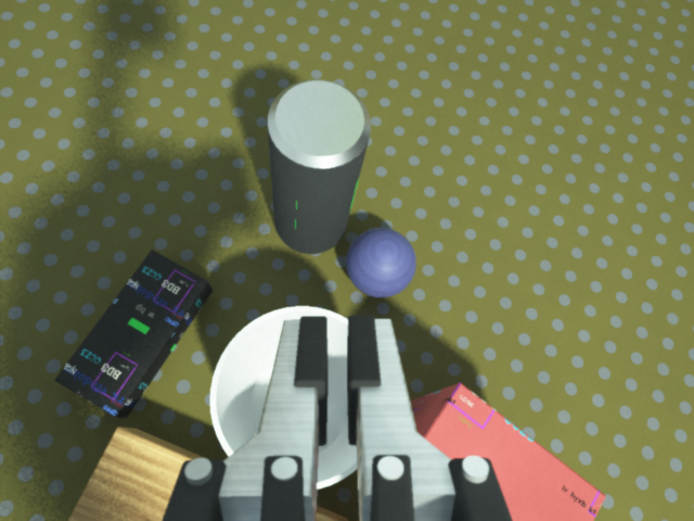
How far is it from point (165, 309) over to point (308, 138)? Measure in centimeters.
15.3

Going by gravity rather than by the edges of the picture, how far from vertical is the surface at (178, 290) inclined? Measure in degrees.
90

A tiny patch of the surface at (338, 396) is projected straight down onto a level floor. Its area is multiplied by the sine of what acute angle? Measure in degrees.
90

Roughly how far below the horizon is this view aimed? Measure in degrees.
70

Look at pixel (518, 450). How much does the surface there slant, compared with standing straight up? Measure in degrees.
90

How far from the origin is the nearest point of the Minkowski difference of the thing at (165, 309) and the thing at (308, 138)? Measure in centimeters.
6.0

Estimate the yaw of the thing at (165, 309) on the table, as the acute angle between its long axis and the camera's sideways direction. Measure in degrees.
61

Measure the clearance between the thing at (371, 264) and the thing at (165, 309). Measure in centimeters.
9.2

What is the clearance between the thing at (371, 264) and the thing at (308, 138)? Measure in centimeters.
1.1

